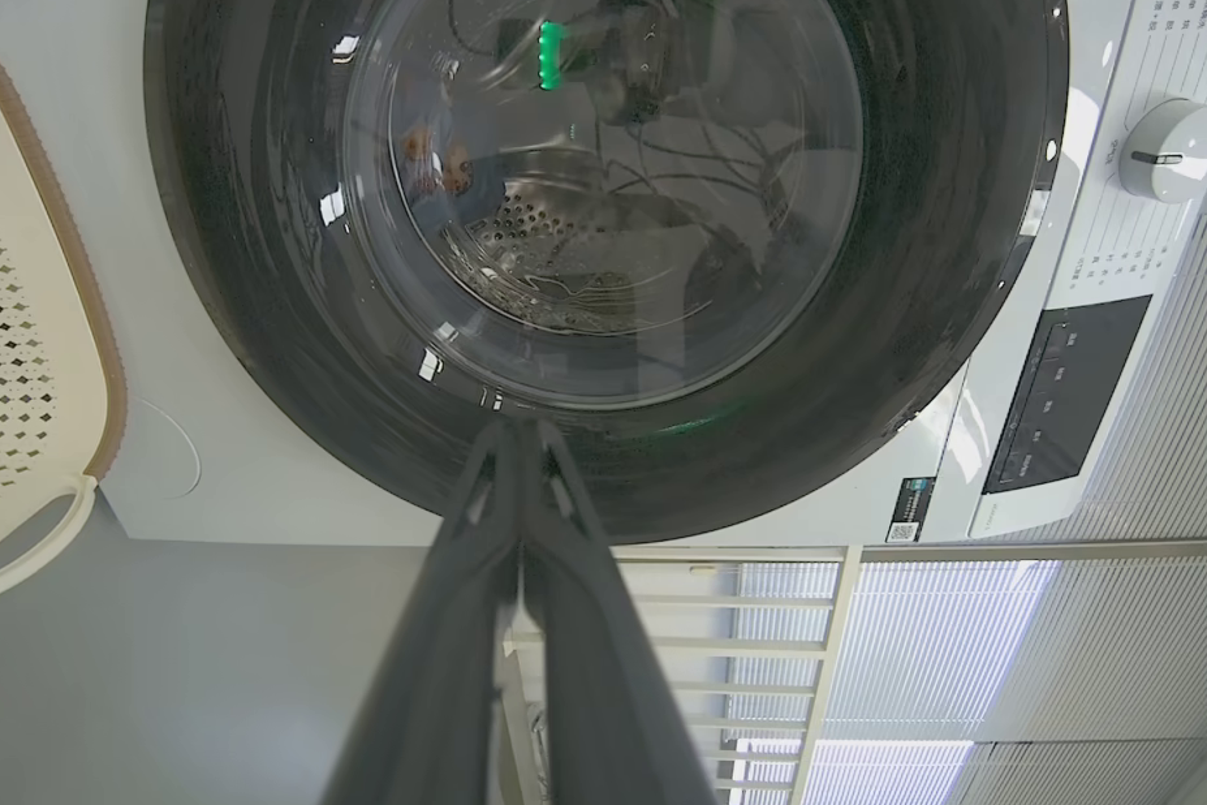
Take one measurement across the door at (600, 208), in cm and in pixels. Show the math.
Real size ≈ 43.1 cm
Endpoints: (166, 208), (1030, 208)
Size in pixels = 1030 − 166 = 864 px
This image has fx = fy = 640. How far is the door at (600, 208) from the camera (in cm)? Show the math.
Distance from the camera = focal length × real size / size in pixels = 640 × 43.1 / 864 = 31.9 cm
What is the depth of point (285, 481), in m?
0.48
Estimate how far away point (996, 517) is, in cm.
42.4
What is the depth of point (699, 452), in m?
0.38
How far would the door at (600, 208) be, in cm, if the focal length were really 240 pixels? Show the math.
Distance from the camera = focal length × real size / size in pixels = 240 × 43.1 / 864 = 12.0 cm
